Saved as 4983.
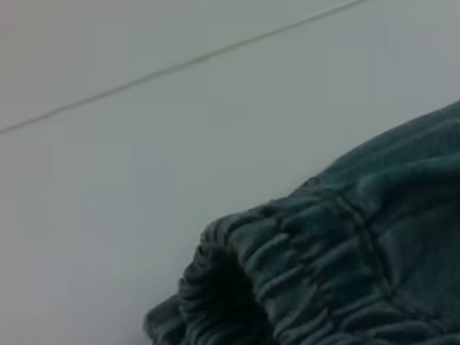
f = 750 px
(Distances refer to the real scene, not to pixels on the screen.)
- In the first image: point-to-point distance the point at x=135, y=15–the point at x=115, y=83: 7 centimetres.
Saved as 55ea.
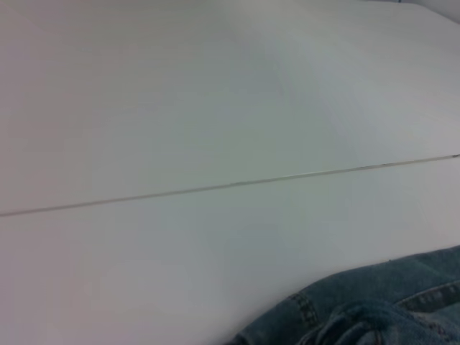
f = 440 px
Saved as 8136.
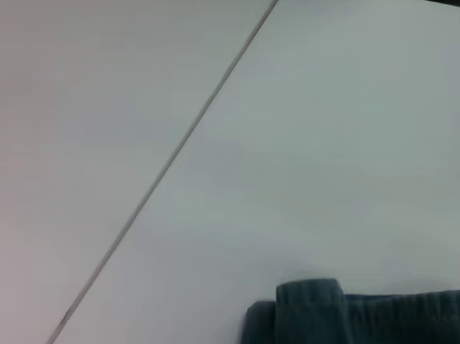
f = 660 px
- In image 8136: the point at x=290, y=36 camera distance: 71 centimetres.
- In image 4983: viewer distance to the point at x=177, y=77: 40 centimetres.
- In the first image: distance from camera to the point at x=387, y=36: 42 centimetres.
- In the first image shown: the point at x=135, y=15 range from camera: 45 centimetres.
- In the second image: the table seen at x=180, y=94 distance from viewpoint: 52 centimetres.
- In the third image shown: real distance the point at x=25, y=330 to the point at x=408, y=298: 30 centimetres.
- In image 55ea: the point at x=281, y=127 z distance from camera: 50 centimetres.
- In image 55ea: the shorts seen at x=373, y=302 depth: 31 centimetres.
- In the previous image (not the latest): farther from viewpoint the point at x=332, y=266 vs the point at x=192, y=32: The point at x=192, y=32.
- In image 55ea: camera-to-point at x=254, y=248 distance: 34 centimetres.
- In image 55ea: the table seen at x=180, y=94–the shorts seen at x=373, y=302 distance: 32 centimetres.
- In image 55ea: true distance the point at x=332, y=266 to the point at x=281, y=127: 20 centimetres.
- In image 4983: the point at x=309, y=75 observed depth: 39 centimetres.
